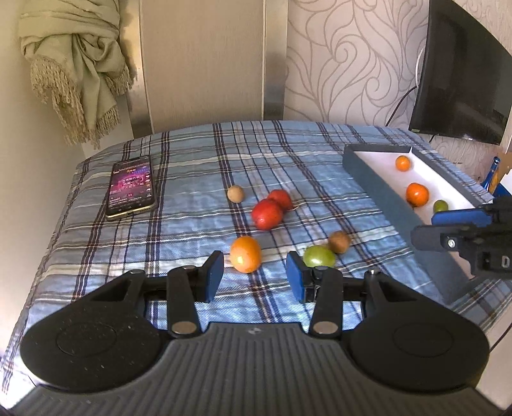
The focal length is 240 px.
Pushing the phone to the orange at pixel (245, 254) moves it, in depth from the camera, closer
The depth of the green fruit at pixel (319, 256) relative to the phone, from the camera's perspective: closer.
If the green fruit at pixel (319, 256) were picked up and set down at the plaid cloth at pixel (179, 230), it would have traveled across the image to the left.
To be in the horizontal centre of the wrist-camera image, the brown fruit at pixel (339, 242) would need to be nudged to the left.
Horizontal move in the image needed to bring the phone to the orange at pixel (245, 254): right.
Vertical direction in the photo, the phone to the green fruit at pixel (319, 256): down.
